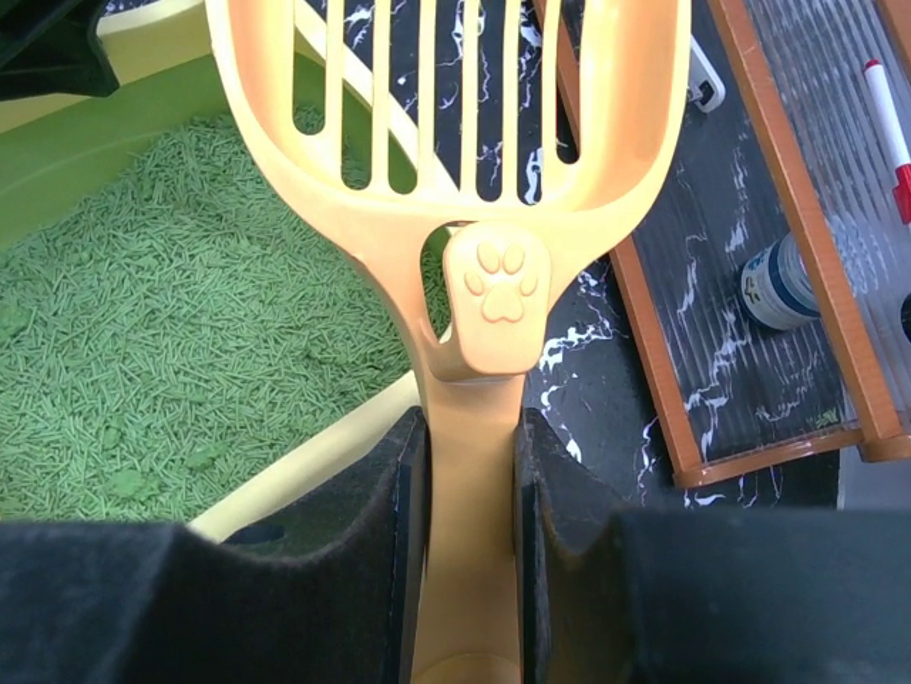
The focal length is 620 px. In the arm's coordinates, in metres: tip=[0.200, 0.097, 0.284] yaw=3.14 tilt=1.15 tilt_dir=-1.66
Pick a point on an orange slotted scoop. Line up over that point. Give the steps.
Orange slotted scoop: pixel (518, 250)
Where the gripper would land: (472, 421)
Error right in the image ≈ 0.002 m
Error up in the image ≈ 0.026 m
Image right, in the arm's axes = (cos(yaw), sin(yaw)) = (cos(3.14), sin(3.14)) = (-1.000, 0.002)
Image up, in the arm's axes = (-sin(yaw), cos(yaw)) = (-0.002, -1.000)
Move = error right × image right + error up × image up = 0.002 × (-1.000, 0.002) + 0.026 × (-0.002, -1.000) = (-0.002, -0.026) m
New position = tip + move = (0.200, 0.097) + (-0.002, -0.026) = (0.198, 0.071) m
Length of the move = √((-0.002)² + (-0.026)²) = 0.026 m
Lined up before moving (within 0.02 m)? 0.026 ≥ 0.02, so no
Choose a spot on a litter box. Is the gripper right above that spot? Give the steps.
Litter box: pixel (3, 163)
Where the gripper would land: (472, 421)
Error right in the image ≈ -0.243 m
Error up in the image ≈ 0.177 m
Image right, in the arm's axes = (cos(yaw), sin(yaw)) = (cos(3.14), sin(3.14)) = (-1.000, 0.002)
Image up, in the arm's axes = (-sin(yaw), cos(yaw)) = (-0.002, -1.000)
Move = error right × image right + error up × image up = -0.243 × (-1.000, 0.002) + 0.177 × (-0.002, -1.000) = (0.243, -0.177) m
New position = tip + move = (0.200, 0.097) + (0.243, -0.177) = (0.443, -0.080) m
Length of the move = √(0.243² + (-0.177)²) = 0.301 m
Lined up (within 0.02 m)? 0.301 ≥ 0.02, so no
